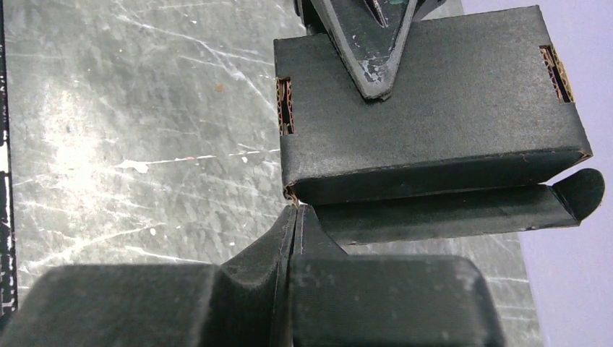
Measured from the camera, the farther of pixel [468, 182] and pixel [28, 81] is pixel [28, 81].
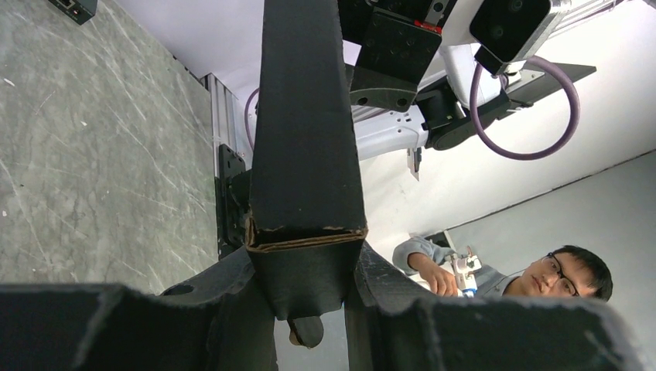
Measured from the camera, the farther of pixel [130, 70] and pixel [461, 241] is pixel [461, 241].
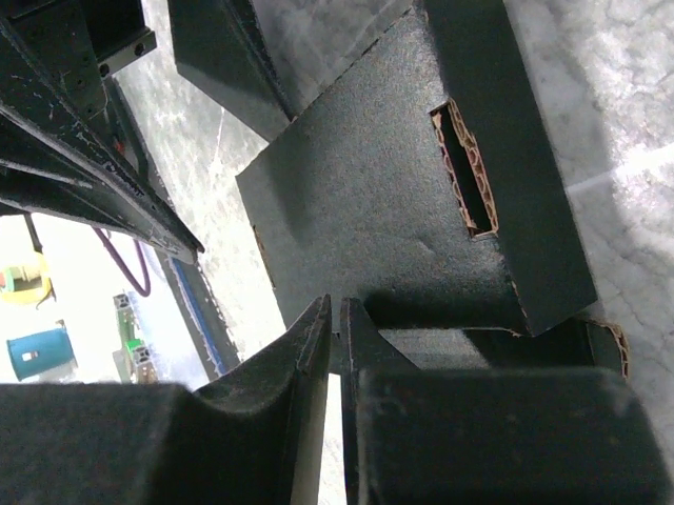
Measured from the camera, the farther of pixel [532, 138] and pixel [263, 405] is pixel [532, 138].
